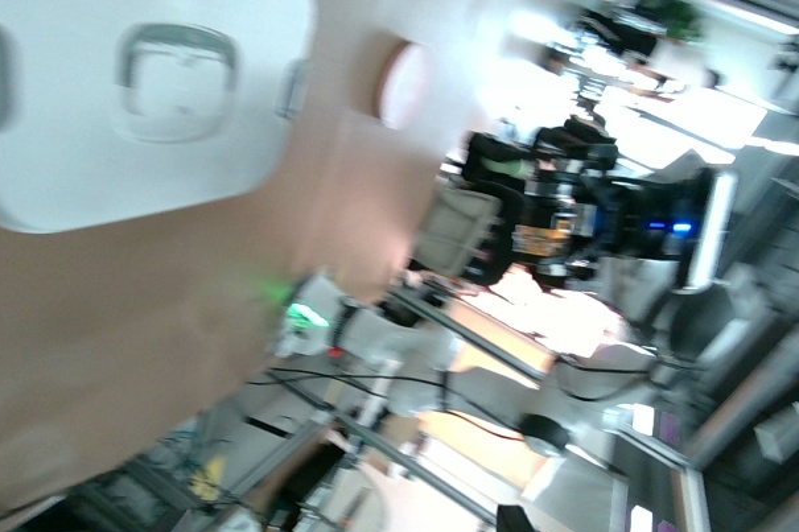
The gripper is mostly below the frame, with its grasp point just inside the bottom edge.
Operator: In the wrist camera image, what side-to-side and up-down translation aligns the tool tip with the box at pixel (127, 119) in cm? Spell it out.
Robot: left nineteen centimetres; up twenty centimetres
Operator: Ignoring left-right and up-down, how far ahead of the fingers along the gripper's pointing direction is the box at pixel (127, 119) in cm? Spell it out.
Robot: twenty-five centimetres
